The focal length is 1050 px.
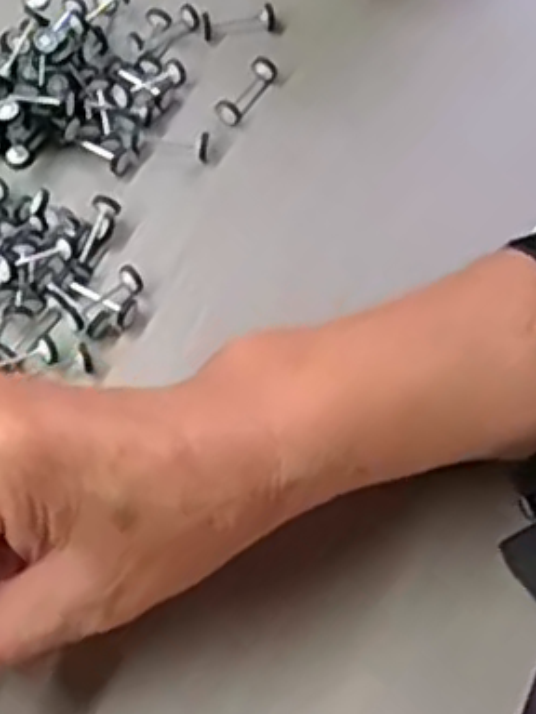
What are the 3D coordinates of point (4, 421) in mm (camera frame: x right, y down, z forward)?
(-64, 16, 251)

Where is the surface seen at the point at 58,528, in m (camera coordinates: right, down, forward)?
(-0.052, 0.042, 0.259)

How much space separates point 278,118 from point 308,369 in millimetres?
156

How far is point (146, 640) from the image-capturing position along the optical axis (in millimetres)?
325

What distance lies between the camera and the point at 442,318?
30.4 centimetres

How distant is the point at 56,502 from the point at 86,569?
22mm

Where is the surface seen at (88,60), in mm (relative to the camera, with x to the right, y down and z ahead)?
(-72, -118, 408)

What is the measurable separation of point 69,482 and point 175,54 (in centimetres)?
22.4

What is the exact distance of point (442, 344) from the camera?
294 mm

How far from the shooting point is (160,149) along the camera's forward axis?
15.78 inches

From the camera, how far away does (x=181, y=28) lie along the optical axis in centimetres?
42.4

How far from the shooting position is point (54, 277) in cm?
36.6

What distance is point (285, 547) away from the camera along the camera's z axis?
0.333 meters

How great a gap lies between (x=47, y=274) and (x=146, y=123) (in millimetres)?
76

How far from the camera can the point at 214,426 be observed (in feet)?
0.916

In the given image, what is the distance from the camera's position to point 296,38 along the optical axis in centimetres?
43.2

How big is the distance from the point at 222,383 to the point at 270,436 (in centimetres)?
2.2

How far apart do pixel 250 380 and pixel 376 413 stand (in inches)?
1.39
